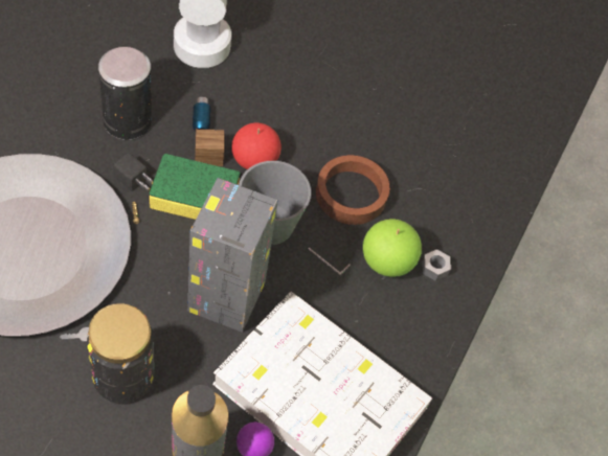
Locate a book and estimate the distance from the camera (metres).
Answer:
[321,391], 1.217 metres

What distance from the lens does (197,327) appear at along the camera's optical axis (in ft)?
4.196

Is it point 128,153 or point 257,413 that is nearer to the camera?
point 257,413

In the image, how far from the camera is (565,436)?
1.949 m

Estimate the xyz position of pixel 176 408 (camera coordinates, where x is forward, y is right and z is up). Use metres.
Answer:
(1.108, -0.136, -0.192)

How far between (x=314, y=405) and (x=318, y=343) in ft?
0.258

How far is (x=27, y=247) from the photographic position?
130.7cm

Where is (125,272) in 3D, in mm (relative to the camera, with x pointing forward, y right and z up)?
(1308, -225, -56)

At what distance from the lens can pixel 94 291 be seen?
1.272 m

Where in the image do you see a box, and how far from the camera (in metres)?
(229, 253), 1.139 metres

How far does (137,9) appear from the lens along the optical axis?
154.5cm

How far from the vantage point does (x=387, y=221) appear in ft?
4.335

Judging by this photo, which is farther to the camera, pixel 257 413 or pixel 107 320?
pixel 257 413

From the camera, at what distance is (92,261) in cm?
130.2

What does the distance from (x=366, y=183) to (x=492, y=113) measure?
0.229 m

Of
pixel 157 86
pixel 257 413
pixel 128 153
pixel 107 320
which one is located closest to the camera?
pixel 107 320

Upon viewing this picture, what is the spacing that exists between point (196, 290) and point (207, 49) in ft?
1.322

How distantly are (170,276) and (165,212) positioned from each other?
9.6 cm

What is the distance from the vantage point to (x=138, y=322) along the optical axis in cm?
113.8

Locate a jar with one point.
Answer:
(121, 352)
